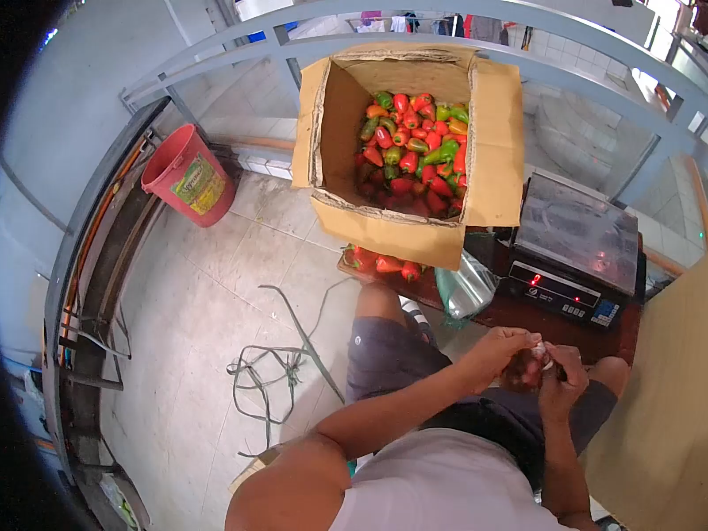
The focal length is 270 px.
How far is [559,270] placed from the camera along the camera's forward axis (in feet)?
1.56

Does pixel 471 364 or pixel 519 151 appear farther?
pixel 519 151

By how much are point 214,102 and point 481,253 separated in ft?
10.63

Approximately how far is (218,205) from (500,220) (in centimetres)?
168.2

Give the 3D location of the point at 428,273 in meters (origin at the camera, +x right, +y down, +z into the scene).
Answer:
(0.177, 0.020, 0.635)

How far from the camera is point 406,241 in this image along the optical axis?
1.543ft

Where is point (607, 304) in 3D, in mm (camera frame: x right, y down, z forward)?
(583, 106, 426)

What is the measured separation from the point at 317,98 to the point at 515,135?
39.2cm

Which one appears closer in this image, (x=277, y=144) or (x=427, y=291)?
(x=427, y=291)

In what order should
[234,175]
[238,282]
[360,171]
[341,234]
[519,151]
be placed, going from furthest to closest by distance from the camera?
1. [234,175]
2. [238,282]
3. [360,171]
4. [341,234]
5. [519,151]

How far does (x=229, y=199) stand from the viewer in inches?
64.15

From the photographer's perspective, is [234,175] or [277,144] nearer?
[277,144]

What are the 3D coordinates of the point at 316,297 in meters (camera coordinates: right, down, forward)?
(-0.169, 0.140, 1.202)

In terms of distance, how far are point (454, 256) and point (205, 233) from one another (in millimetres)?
1762

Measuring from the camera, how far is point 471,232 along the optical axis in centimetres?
65.1

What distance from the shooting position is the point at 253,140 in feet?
4.85

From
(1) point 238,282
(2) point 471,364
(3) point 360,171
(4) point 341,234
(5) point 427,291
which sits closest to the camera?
(2) point 471,364

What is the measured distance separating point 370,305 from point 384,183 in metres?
0.29

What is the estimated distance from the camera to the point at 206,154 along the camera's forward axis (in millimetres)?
1446

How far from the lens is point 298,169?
559 millimetres

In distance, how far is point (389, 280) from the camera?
0.66 metres

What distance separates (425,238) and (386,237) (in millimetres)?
78

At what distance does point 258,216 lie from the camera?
1538 mm
